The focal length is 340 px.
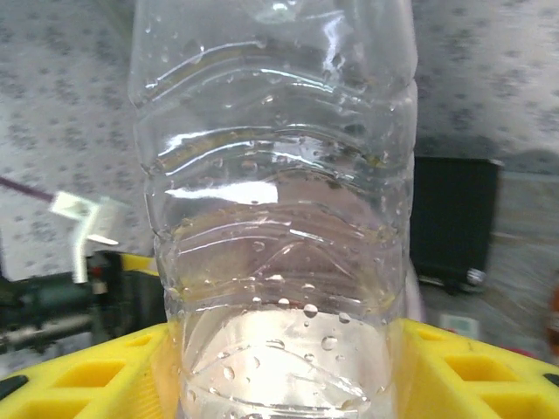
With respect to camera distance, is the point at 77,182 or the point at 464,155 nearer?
the point at 464,155

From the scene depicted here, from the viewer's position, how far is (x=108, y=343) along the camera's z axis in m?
0.078

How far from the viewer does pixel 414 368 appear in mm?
74

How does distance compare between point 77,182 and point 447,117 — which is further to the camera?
point 77,182

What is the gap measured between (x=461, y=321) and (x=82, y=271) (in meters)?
0.418

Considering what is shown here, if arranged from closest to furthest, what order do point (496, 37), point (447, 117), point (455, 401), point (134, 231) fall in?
point (455, 401), point (496, 37), point (447, 117), point (134, 231)

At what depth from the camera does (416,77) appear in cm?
51.2

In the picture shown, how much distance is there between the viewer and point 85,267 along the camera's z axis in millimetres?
293

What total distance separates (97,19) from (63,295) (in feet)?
1.977

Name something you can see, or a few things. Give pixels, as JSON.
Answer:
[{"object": "clear bottle", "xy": [275, 175]}]

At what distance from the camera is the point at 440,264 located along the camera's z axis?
1.508 feet

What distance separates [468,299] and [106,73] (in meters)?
0.766

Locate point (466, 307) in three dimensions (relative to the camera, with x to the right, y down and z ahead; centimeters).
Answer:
(26.0, 13.7, 47.3)

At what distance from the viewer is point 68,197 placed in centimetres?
29.5

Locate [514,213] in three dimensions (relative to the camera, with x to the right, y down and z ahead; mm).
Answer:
(358, 5, 519)

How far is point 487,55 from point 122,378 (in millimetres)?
535

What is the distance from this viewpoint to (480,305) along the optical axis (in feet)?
1.532

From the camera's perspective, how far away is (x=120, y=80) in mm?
709
